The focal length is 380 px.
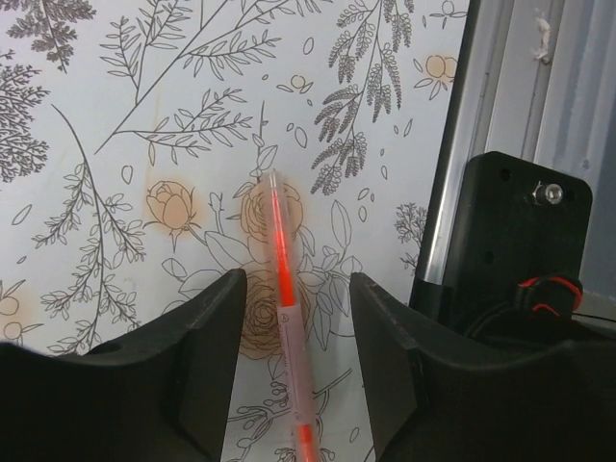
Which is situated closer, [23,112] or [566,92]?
[23,112]

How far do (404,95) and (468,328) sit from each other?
109mm

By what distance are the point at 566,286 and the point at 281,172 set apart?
14.8 cm

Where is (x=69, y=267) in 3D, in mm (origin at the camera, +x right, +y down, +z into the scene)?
(-85, 12, 139)

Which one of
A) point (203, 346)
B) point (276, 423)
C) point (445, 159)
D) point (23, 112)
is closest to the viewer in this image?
point (203, 346)

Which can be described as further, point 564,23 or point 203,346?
point 564,23

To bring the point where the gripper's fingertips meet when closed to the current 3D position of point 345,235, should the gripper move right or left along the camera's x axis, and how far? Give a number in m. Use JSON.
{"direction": "right", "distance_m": 0.021}

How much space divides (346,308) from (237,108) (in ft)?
0.314

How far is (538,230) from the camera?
18.2 cm

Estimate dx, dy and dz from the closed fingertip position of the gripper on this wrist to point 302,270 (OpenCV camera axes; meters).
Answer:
(0.002, -0.003, 0.010)

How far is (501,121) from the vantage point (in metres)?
0.185

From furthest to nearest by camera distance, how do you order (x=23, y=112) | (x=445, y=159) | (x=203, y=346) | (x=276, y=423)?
1. (x=445, y=159)
2. (x=276, y=423)
3. (x=23, y=112)
4. (x=203, y=346)

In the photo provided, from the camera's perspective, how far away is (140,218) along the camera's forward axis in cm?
14.4

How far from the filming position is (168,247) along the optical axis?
0.482ft

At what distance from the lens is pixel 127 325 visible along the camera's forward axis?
14.3 cm

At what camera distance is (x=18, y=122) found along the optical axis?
0.441 feet

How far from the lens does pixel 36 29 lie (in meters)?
0.136

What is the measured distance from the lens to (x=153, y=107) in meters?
0.145

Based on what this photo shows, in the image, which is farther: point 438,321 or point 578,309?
point 578,309

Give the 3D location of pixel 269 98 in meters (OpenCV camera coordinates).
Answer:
(-0.013, -0.056, 0.156)

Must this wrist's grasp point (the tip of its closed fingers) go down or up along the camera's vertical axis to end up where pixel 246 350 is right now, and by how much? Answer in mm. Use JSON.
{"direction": "down", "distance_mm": 30}

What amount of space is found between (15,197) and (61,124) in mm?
31

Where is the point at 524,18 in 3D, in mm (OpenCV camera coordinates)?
(113, -109, 188)

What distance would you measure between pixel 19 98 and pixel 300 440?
170 millimetres

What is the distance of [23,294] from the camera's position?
13.5 centimetres

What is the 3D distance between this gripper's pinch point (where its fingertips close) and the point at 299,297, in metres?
0.013

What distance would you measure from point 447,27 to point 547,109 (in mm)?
68
